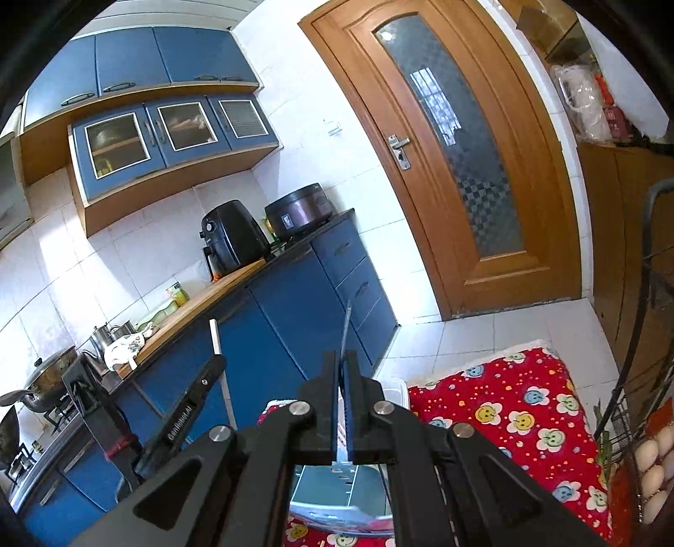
Prompt: Please report the distance between the lens and the spot at (431,117). Use mm. No need to be exact. Digits only.
Response: 903

Prompt: Which is the far one, the spot at (445,256) or the spot at (231,343)?
Response: spot at (445,256)

Prompt: what is distance of the spot at (338,309) to the camera
Use mm. No need to be exact. Digits only.
Response: 1146

Prompt: Is the spot at (169,275) further back in the scene than the spot at (315,421)?
Response: yep

Prompt: Let me check the distance from the spot at (431,117) to the spot at (231,343). Use mm. No need to be exact. Digits only.
Response: 1202

Prompt: The spot at (199,279) is how far from the camera? Use mm. No need to be exact. Digits only.
Response: 1124

